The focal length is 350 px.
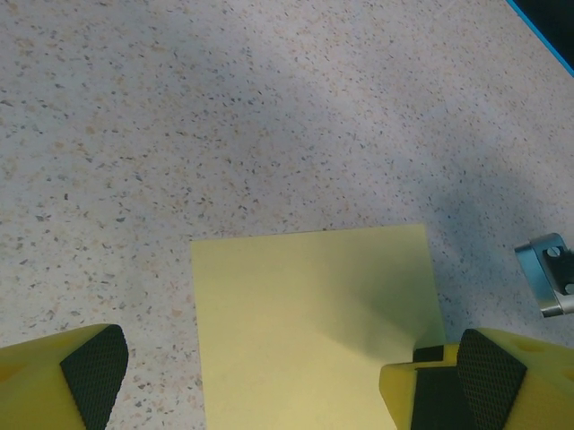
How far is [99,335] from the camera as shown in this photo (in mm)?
81

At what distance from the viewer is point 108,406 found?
85 mm

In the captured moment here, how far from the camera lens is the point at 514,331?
0.311 metres

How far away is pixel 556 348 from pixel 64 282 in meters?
0.196

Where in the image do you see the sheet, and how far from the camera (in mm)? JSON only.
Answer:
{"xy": [305, 313], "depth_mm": 226}

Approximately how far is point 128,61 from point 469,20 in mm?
368

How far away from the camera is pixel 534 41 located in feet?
1.442

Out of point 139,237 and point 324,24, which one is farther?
point 324,24

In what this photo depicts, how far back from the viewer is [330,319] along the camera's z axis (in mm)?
233

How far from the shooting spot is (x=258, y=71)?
0.817ft

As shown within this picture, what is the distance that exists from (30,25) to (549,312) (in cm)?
31.6

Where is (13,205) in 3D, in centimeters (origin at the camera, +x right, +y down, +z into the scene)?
(-13.5, -0.4, 17.1)

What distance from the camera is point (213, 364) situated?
7.69 inches

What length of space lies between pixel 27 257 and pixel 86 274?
1.08 inches

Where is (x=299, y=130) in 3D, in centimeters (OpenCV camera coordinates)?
(0.9, -6.1, 25.4)

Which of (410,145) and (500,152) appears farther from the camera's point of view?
(500,152)

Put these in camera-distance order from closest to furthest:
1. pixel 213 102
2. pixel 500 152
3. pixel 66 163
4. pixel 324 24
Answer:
1. pixel 66 163
2. pixel 213 102
3. pixel 324 24
4. pixel 500 152

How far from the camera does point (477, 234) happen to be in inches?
12.42
